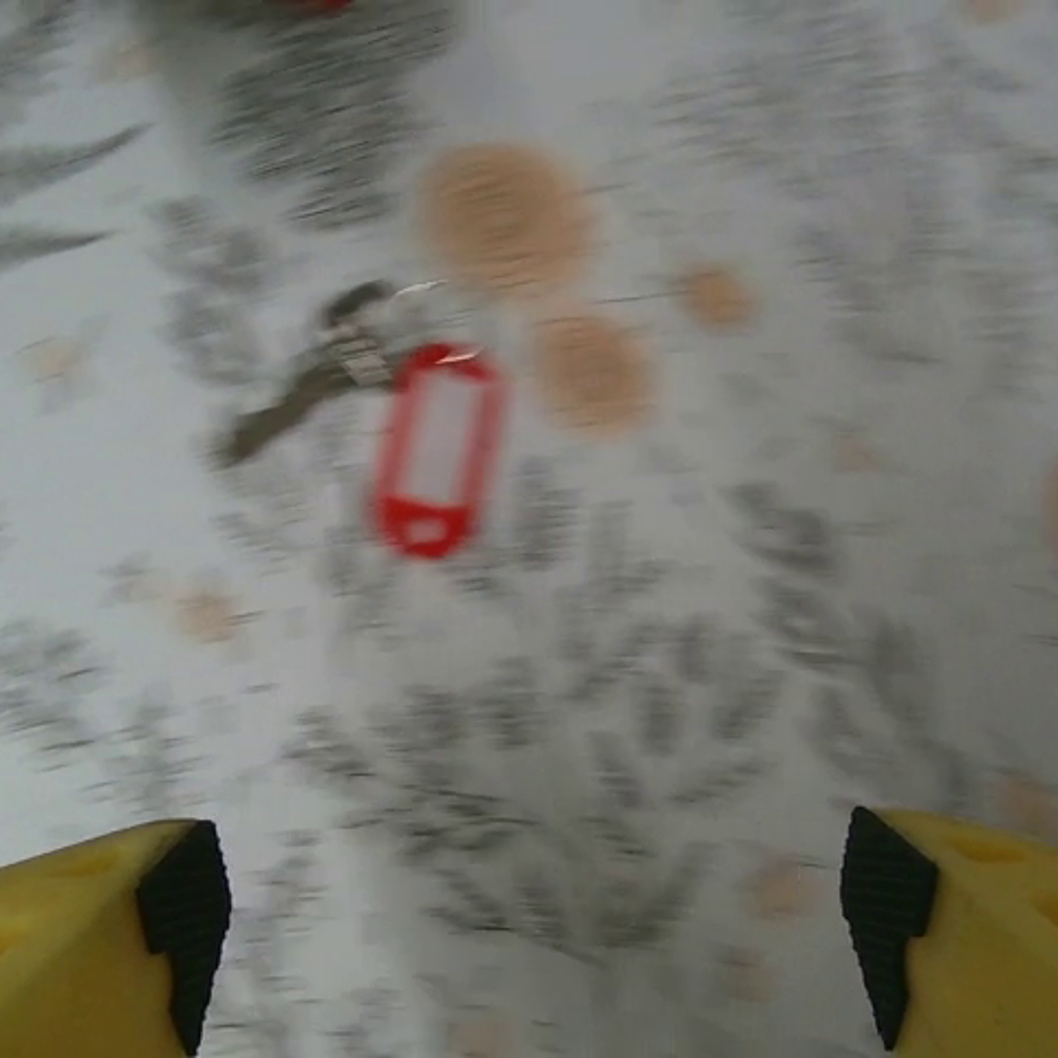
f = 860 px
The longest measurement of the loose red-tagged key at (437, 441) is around 0.049 metres.
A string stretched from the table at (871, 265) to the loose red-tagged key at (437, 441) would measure 0.122 metres.
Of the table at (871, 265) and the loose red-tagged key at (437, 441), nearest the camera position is the loose red-tagged key.
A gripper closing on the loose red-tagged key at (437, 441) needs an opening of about 0.025 metres.
